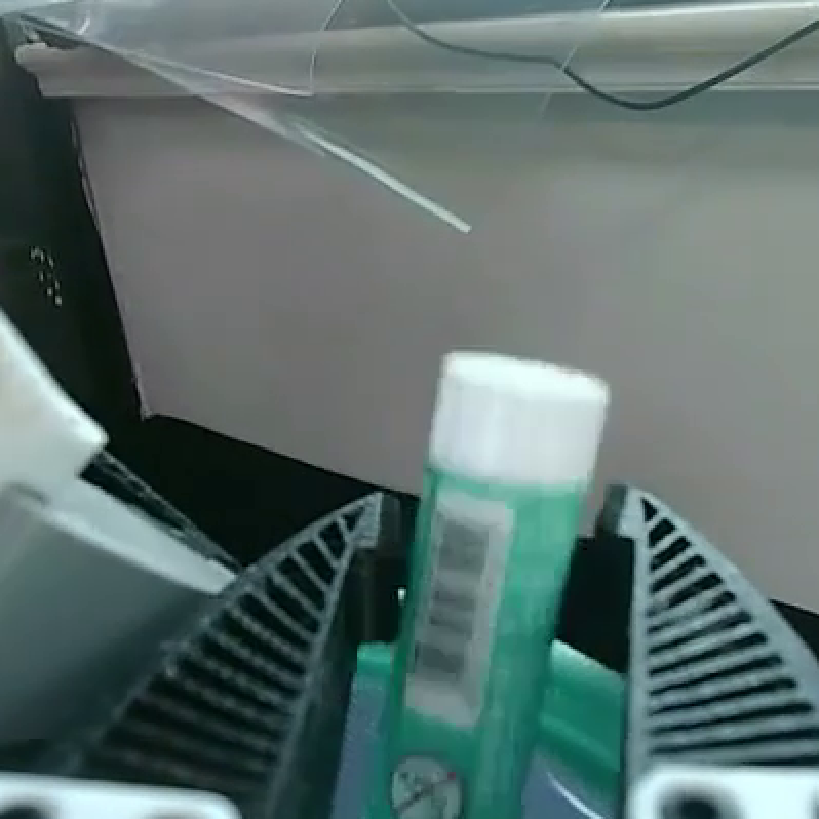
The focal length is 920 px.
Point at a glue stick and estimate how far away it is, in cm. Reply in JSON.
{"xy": [487, 586], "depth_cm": 11.5}
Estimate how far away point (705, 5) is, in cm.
34.8
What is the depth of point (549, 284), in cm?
46.7
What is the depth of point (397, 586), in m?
0.12
